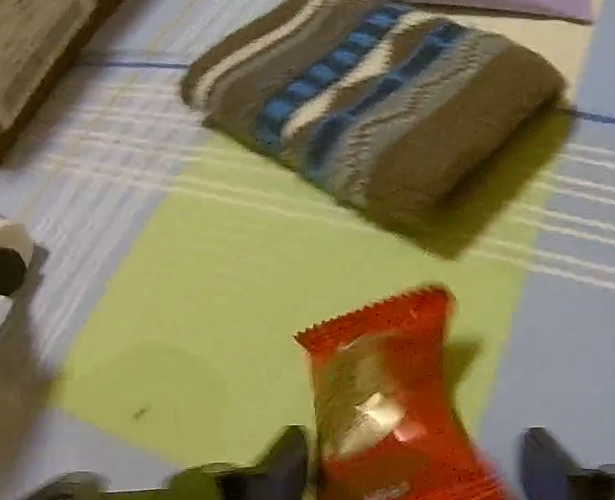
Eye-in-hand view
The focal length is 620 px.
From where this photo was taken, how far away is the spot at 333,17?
26.6 cm
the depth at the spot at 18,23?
29.9 cm
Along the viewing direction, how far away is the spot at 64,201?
27.4 cm
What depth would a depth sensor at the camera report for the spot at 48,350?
22.7 cm
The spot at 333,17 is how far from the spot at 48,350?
18.3 cm
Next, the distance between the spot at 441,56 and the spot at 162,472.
17.8 cm
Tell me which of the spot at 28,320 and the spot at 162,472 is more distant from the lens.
The spot at 28,320
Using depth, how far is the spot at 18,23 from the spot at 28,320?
16.6 cm
